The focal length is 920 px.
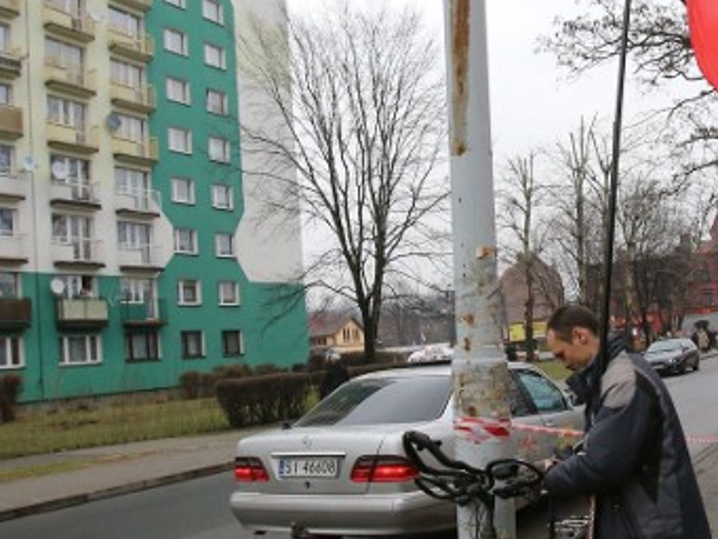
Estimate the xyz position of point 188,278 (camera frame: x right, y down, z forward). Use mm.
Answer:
(-8052, 510, 47491)

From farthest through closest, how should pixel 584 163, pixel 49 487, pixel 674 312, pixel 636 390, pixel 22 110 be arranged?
pixel 674 312, pixel 584 163, pixel 22 110, pixel 49 487, pixel 636 390

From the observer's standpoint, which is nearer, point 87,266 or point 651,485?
point 651,485

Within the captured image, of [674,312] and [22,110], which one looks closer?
[22,110]

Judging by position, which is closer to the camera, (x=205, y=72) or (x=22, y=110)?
(x=22, y=110)

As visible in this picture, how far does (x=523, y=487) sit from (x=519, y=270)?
2172 inches

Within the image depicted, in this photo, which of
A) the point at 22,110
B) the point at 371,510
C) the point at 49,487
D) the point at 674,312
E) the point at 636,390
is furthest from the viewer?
the point at 674,312

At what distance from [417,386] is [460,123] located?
13.6 ft

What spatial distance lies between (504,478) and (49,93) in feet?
139

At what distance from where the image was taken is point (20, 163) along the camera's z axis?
134 ft

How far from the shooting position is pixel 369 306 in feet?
123

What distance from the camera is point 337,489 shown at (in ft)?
22.3

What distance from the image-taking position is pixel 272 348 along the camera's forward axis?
50.9 m

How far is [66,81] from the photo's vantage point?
42878mm

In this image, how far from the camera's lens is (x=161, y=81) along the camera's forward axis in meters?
47.8

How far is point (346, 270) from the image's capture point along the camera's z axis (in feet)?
128

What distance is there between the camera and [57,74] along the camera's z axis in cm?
4258

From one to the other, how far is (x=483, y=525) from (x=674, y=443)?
736 millimetres

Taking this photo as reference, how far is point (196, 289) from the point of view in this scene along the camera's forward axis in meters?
47.8

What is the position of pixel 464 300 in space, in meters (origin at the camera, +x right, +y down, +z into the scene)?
(0.44, 0.12, 3.69)

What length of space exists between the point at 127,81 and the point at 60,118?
443 centimetres

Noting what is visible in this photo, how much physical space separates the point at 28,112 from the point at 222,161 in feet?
35.0

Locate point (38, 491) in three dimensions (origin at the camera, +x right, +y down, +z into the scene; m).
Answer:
(-4.26, 3.06, 13.52)
